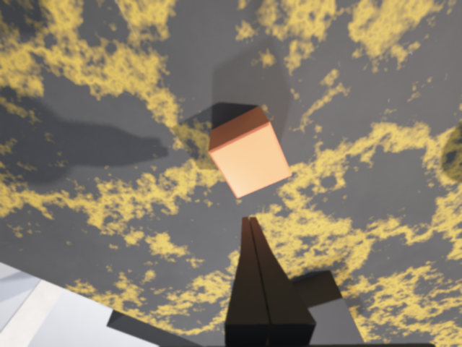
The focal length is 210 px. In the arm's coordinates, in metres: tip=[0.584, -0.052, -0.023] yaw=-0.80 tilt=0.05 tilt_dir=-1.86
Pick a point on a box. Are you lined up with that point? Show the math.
Box: at (328, 311)
Going straight down, the gripper lands at: (242, 181)
Error right in the picture ≈ 0.105 m
Error up in the picture ≈ -0.185 m
Picture right, in the arm's axes = (cos(yaw), sin(yaw)) = (cos(-0.80), sin(-0.80)) = (0.697, -0.717)
Picture up, in the arm's axes = (-sin(yaw), cos(yaw)) = (0.717, 0.697)
Move = error right * picture right + error up * picture up = 0.105 * (0.697, -0.717) + (-0.185) * (0.717, 0.697) = (-0.059, -0.204) m
Goal = tip + move = (0.584, -0.052) + (-0.059, -0.204) = (0.525, -0.256) m
Length of the move = sqrt((-0.059)^2 + (-0.204)^2) = 0.212 m
Lined up (within 0.02 m)? 0.212 >= 0.02, so no
